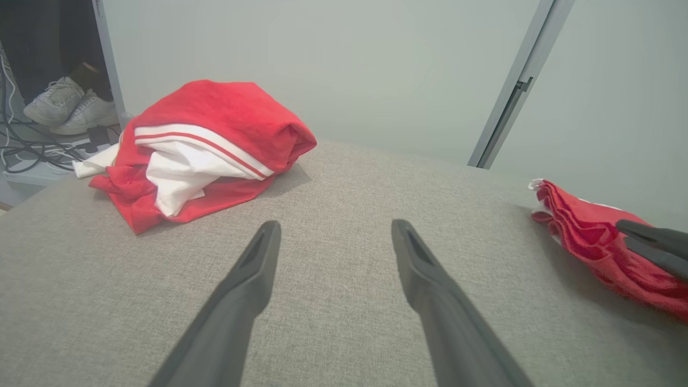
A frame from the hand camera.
<question>distance from point x=466, y=20 to point x=309, y=244, in cm?</question>
<answer>63.6</answer>
<question>What's the camera's distance to point x=99, y=146, in cm?</question>
<answer>102.3</answer>
<question>Where along the depth axis is point x=468, y=118, counting from the camera, in cm?</question>
<answer>72.6</answer>
<question>In this picture, how far from the camera is point x=57, y=132, in cm?</question>
<answer>107.3</answer>
